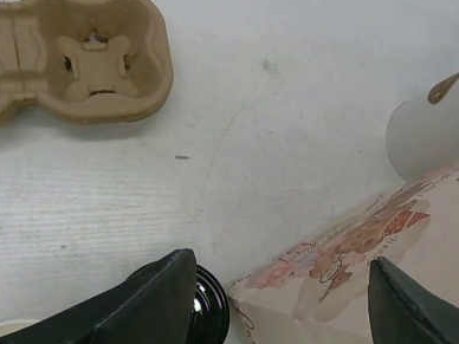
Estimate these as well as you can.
What forward advance puts the fingertips level with the brown cup carrier near (78,50)? -> 0.257 m.
Straight-line distance, gripper fingertips to the white paper bag near (448,227)? -> 0.124 m.
left/right distance from the fingertips to the brown cup carrier near (78,50) -> 0.177 m to the left.
